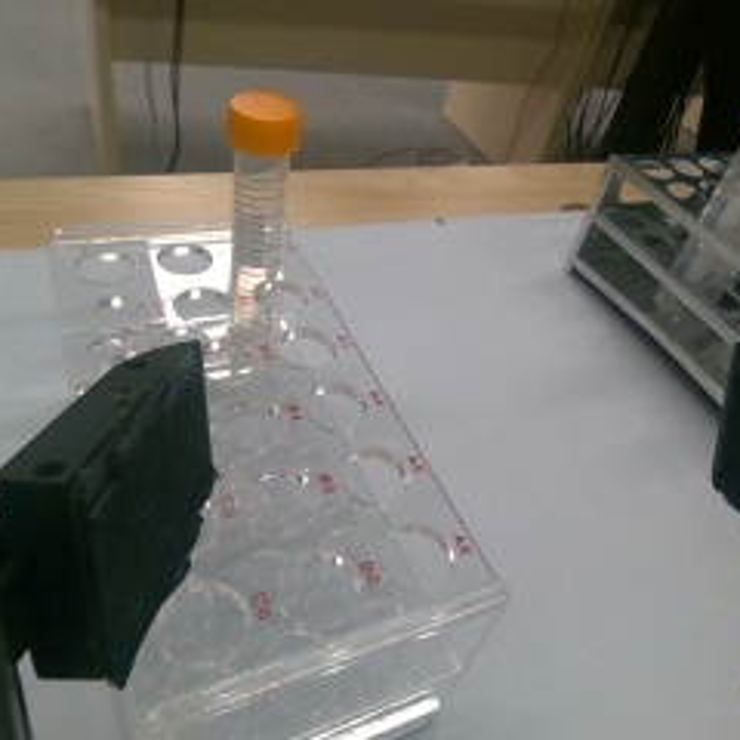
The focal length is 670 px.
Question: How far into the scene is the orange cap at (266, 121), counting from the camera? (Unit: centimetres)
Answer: roughly 18.3 cm

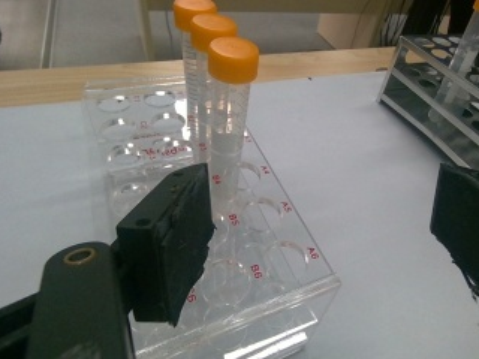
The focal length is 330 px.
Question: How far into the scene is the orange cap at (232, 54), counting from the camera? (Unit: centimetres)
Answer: roughly 12.7 cm

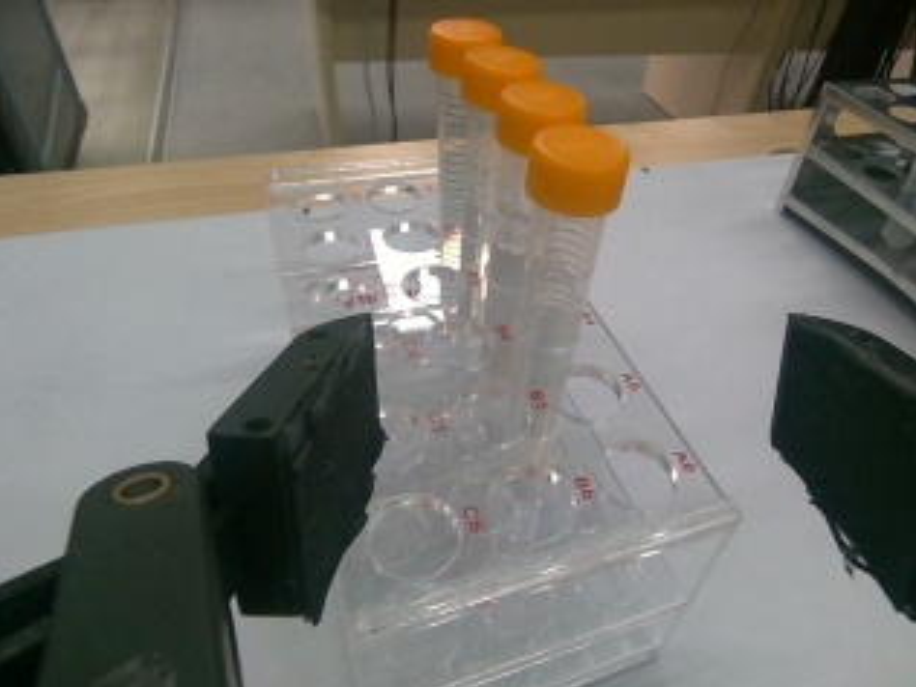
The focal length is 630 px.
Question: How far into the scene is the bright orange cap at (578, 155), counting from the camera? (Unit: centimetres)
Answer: roughly 12.6 cm

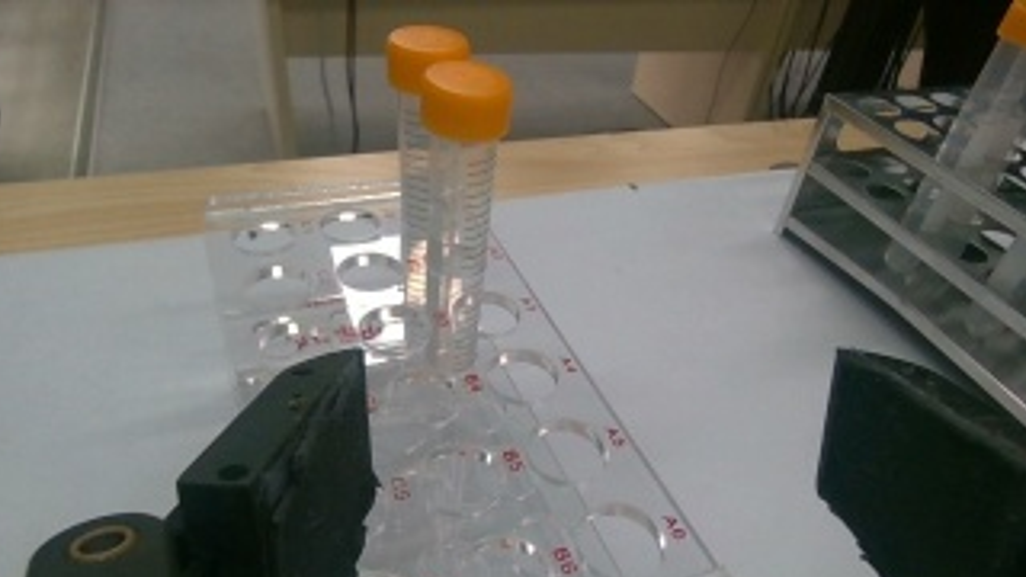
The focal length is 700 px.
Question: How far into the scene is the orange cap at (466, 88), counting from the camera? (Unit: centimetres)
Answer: roughly 15.4 cm

